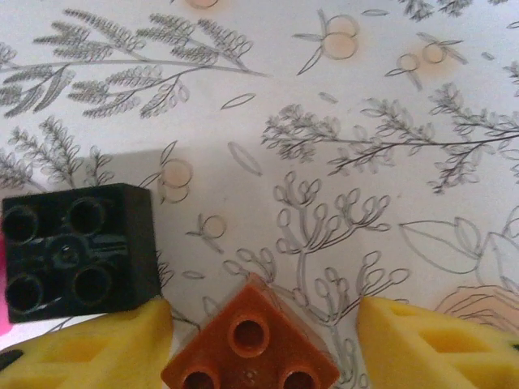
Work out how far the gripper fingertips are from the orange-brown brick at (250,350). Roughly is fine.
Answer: 2 cm.
